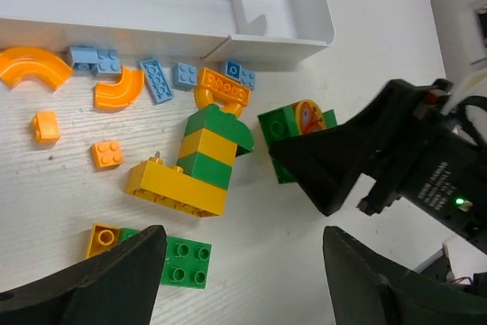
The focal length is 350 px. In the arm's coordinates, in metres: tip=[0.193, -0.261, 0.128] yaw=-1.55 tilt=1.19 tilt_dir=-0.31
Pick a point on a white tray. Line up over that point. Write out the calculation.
White tray: at (247, 17)
Spot straight below the gripper: (141, 243)
Gap right in the picture: about 0.075 m
Gap up in the picture: about 0.197 m
Picture right, in the arm's axes = (cos(yaw), sin(yaw)) = (cos(-1.55), sin(-1.55)) = (0.021, -1.000)
Picture up, in the arm's axes = (-sin(yaw), cos(yaw)) = (1.000, 0.021)
Move = gap right * picture right + gap up * picture up = 0.075 * (0.021, -1.000) + 0.197 * (1.000, 0.021) = (0.199, -0.071) m
New position = tip + move = (0.193, -0.261) + (0.199, -0.071) = (0.392, -0.332) m
Distance to move = sqrt(0.199^2 + (-0.071)^2) = 0.211 m
Lined up already (within 0.02 m)? 0.211 >= 0.02, so no
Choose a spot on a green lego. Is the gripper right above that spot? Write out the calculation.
Green lego: at (209, 117)
Spot straight below the gripper: (141, 243)
Gap right in the picture: about 0.034 m
Gap up in the picture: about 0.091 m
Picture right, in the arm's axes = (cos(yaw), sin(yaw)) = (cos(-1.55), sin(-1.55)) = (0.021, -1.000)
Picture up, in the arm's axes = (-sin(yaw), cos(yaw)) = (1.000, 0.021)
Move = gap right * picture right + gap up * picture up = 0.034 * (0.021, -1.000) + 0.091 * (1.000, 0.021) = (0.092, -0.032) m
New position = tip + move = (0.193, -0.261) + (0.092, -0.032) = (0.285, -0.293) m
Distance to move = sqrt(0.092^2 + (-0.032)^2) = 0.097 m
Lined up (within 0.02 m)? 0.097 >= 0.02, so no
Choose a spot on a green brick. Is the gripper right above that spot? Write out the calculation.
Green brick: at (197, 164)
Spot straight below the gripper: (141, 243)
Gap right in the picture: about 0.026 m
Gap up in the picture: about 0.054 m
Picture right, in the arm's axes = (cos(yaw), sin(yaw)) = (cos(-1.55), sin(-1.55)) = (0.021, -1.000)
Picture up, in the arm's axes = (-sin(yaw), cos(yaw)) = (1.000, 0.021)
Move = gap right * picture right + gap up * picture up = 0.026 * (0.021, -1.000) + 0.054 * (1.000, 0.021) = (0.055, -0.025) m
New position = tip + move = (0.193, -0.261) + (0.055, -0.025) = (0.248, -0.286) m
Distance to move = sqrt(0.055^2 + (-0.025)^2) = 0.060 m
Lined up (within 0.02 m)? 0.060 >= 0.02, so no
